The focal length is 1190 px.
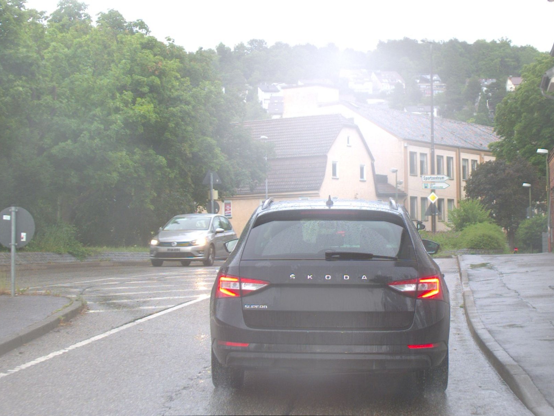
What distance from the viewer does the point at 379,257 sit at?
25.4 ft

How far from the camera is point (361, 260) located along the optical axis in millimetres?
7758

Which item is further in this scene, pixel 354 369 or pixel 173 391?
pixel 173 391

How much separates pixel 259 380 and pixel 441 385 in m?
1.20

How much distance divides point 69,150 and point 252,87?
33609 millimetres

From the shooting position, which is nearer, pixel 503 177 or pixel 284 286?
pixel 284 286

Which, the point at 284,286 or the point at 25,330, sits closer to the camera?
the point at 284,286

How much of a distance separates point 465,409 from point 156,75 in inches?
1317

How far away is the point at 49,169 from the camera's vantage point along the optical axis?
31.2 meters

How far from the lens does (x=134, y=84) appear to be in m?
40.1

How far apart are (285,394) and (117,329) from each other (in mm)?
5613

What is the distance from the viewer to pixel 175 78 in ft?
139

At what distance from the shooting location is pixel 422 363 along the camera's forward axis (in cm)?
771

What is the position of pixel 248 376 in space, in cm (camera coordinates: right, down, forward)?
(-19, 110, 779)

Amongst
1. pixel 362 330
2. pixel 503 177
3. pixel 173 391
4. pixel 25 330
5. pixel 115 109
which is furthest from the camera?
pixel 503 177

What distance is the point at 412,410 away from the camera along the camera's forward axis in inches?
303

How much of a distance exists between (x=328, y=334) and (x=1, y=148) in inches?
907

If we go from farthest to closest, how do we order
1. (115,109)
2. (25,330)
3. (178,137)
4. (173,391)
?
1. (178,137)
2. (115,109)
3. (25,330)
4. (173,391)

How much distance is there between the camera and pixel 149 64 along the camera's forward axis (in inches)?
1606

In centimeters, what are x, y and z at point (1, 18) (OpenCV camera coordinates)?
(-648, -441, 2777)

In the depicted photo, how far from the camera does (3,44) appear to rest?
30.1 metres

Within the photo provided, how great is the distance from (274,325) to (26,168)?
23.5m

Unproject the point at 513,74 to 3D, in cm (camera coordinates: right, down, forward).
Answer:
(332, -187, 1672)
